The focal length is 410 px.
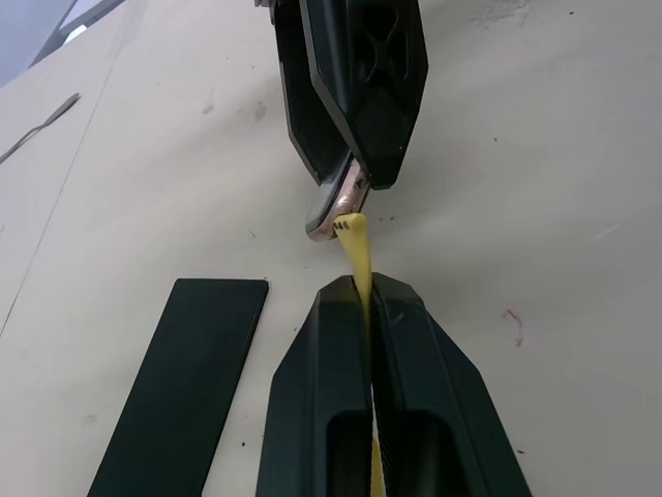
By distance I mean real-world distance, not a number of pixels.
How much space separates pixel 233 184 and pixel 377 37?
0.160 meters

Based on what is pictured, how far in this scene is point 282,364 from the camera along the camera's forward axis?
7.1 centimetres

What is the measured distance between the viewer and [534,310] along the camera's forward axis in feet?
0.413

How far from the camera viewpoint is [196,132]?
0.294 metres

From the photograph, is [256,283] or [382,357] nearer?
[382,357]

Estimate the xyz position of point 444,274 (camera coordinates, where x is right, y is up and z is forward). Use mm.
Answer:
(41, -9, 145)

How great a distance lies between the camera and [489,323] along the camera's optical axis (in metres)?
0.130

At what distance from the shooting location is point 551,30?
0.588ft

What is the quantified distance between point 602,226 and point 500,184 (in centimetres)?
3.7

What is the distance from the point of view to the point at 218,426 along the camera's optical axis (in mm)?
159

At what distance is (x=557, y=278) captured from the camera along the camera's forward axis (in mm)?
127

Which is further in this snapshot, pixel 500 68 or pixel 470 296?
pixel 500 68

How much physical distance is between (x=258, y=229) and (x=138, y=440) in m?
0.108

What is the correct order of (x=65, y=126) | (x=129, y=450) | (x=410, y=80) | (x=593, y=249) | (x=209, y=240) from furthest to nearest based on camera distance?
(x=65, y=126) → (x=209, y=240) → (x=129, y=450) → (x=593, y=249) → (x=410, y=80)

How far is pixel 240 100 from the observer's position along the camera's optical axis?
28.4 cm

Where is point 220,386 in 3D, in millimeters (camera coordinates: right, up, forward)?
(-45, -57, 167)

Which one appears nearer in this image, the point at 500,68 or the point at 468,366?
the point at 468,366

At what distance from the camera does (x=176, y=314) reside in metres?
0.199

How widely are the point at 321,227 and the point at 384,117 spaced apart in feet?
0.110

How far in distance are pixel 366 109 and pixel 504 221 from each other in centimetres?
7.8

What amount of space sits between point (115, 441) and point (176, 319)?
0.058 metres

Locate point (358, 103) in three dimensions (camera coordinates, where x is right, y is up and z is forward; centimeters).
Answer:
(0.6, 3.3, 9.1)

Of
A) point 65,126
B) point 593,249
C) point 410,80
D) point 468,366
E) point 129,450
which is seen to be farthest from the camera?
point 65,126
